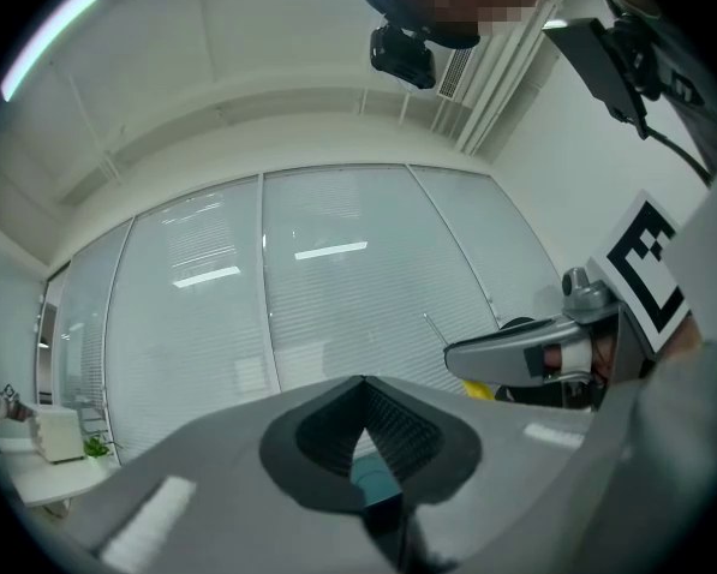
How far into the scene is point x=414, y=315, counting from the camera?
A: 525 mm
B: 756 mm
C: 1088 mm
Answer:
B: 756 mm
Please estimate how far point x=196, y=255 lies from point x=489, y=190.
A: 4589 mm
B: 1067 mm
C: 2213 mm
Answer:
C: 2213 mm
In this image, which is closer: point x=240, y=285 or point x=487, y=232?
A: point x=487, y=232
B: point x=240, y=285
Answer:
B: point x=240, y=285
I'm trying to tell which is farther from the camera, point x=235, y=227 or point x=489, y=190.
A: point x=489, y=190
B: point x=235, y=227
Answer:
A: point x=489, y=190
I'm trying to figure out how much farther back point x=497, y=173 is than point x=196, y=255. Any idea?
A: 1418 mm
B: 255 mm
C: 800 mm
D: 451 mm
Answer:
C: 800 mm
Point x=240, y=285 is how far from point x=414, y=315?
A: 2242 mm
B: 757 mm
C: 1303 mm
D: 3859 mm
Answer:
B: 757 mm
